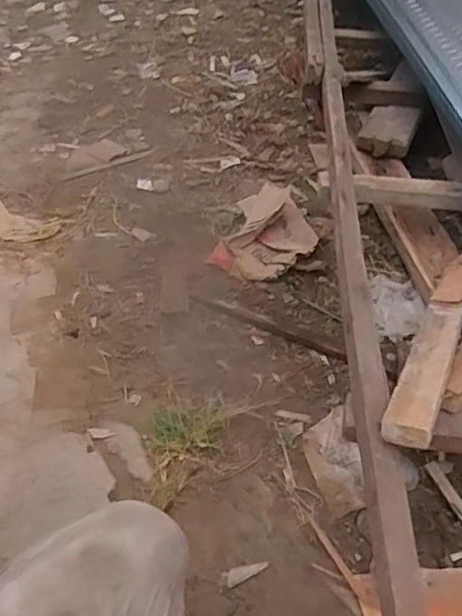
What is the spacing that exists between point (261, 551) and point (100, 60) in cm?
189.0

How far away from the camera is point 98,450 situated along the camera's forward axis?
1.02 m

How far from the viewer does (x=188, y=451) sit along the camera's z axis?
1.02 metres

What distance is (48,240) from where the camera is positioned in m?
1.42

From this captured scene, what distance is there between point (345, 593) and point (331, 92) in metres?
1.10

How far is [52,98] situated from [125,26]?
2.130 feet

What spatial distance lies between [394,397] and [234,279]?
0.62 metres

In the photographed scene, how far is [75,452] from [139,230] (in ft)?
2.01

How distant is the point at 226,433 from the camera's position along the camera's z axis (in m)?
1.04

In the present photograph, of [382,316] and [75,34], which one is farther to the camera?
[75,34]

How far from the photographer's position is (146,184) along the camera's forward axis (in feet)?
5.20

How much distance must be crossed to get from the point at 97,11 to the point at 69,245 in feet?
5.27

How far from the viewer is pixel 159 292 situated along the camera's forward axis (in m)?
1.29

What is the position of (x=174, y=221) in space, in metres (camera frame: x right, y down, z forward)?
(-0.142, -0.216, 1.481)

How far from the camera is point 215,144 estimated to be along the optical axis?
171.0 centimetres

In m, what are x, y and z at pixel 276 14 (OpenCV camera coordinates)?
(0.183, -1.188, 2.406)

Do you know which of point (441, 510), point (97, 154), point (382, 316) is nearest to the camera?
point (441, 510)

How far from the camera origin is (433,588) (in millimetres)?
828

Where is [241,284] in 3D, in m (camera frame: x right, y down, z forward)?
(0.022, -0.051, 1.309)

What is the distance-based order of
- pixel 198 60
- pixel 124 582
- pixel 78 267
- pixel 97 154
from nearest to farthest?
pixel 124 582 < pixel 78 267 < pixel 97 154 < pixel 198 60

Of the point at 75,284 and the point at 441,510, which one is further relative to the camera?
the point at 75,284

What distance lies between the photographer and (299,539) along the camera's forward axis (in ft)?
3.02

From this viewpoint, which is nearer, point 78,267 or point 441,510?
point 441,510
